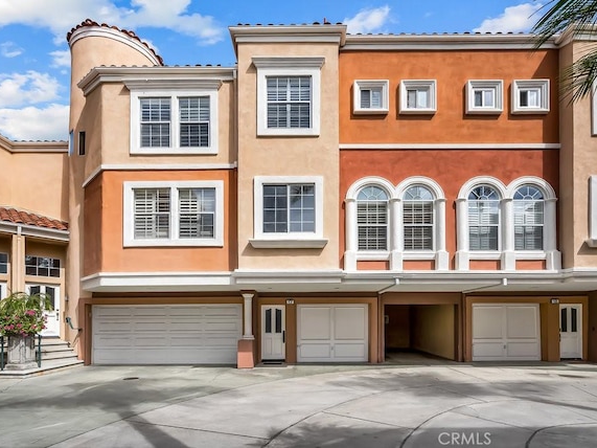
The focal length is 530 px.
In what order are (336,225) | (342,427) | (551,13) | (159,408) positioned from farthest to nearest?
(336,225)
(159,408)
(342,427)
(551,13)

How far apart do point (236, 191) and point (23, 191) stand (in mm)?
8984

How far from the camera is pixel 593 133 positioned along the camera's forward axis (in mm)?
14623

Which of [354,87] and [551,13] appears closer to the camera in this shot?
[551,13]

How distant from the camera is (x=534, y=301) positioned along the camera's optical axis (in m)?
18.1

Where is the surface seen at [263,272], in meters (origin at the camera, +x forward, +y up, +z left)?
(14.69, -1.34, 0.95)

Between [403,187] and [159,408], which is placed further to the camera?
[403,187]

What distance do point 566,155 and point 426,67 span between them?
15.4 feet

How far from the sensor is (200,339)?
17.6m

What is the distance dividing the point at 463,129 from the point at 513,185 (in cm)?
217

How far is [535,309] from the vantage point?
18287 millimetres

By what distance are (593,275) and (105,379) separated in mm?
13560

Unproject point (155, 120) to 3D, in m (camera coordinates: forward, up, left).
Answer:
(15.77, 3.04, 4.23)

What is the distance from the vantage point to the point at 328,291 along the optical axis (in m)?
17.3

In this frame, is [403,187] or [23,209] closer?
[403,187]

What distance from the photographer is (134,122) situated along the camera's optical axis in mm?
15727

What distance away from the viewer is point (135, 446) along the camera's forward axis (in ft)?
26.1

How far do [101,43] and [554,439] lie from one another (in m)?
17.7

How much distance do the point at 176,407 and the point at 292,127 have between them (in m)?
8.13

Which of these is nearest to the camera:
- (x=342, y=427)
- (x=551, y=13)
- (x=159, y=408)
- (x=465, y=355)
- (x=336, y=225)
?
(x=551, y=13)

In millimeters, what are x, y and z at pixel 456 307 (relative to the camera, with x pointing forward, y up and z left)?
(18275, -2866, -5445)

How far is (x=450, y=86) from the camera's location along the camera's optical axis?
1551 centimetres

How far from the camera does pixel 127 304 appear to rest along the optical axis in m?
17.5
